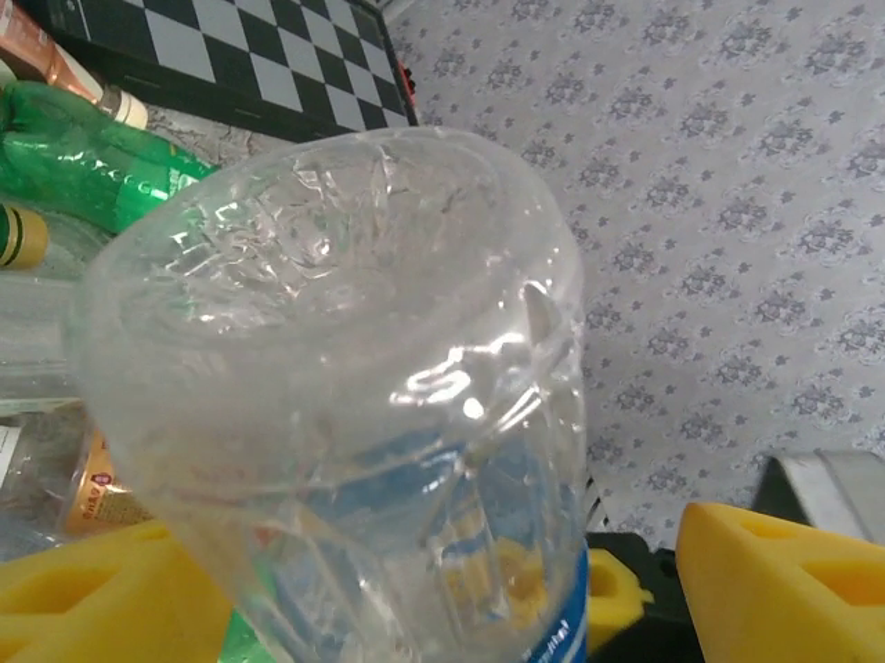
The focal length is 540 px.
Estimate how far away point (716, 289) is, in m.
0.62
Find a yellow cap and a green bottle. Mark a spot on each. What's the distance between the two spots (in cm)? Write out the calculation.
Yellow cap: at (22, 227), depth ≈ 25.5 cm
Green bottle: at (75, 162), depth ≈ 26.6 cm
Difference in the image plane ≈ 3.9 cm
Depth difference = 26.6 - 25.5 = 1.1 cm
Distance = sqrt(difference in the image plane^2 + depth difference^2) = sqrt(3.9^2 + 1.1^2) = 4.1 cm
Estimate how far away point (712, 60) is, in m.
0.59
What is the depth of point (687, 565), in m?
0.09
